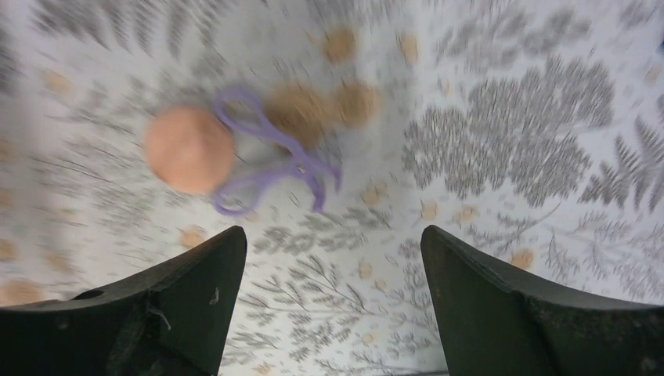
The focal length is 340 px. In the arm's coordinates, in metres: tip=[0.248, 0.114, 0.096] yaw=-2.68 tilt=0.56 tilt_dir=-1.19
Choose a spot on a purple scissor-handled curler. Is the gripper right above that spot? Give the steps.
Purple scissor-handled curler: pixel (305, 166)
Spot straight below the gripper: (327, 174)
Gap right in the image ≈ -0.016 m
Gap up in the image ≈ 0.007 m
Image right, in the arm's axes = (cos(yaw), sin(yaw)) = (cos(-2.68), sin(-2.68)) = (-0.895, -0.445)
Image up, in the arm's axes = (-sin(yaw), cos(yaw)) = (0.445, -0.895)
Move = gap right · image right + gap up · image up = -0.016 · (-0.895, -0.445) + 0.007 · (0.445, -0.895) = (0.017, 0.001) m
Target = tip + move = (0.248, 0.114) + (0.017, 0.001) = (0.265, 0.115) m
Distance to move = √(0.017² + 0.001²) = 0.017 m
Lined up (within 0.02 m)? 0.017 < 0.02, so yes
